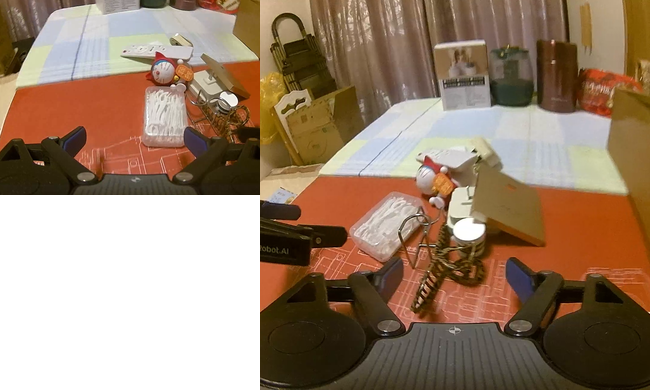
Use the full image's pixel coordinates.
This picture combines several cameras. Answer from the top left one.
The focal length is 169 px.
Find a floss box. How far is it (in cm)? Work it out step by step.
Pixel: (164, 116)
Opposite edges: (143, 114), (187, 115)
Apparent size = √((187 - 143)² + (115 - 114)²) = 44 px
Actual size ≈ 5.9 cm
Distance from the camera = focal length · actual size / apparent size = 169 · 5.9 / 44 = 22.7 cm
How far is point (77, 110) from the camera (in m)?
0.25
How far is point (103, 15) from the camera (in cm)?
51.4
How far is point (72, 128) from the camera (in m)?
0.23
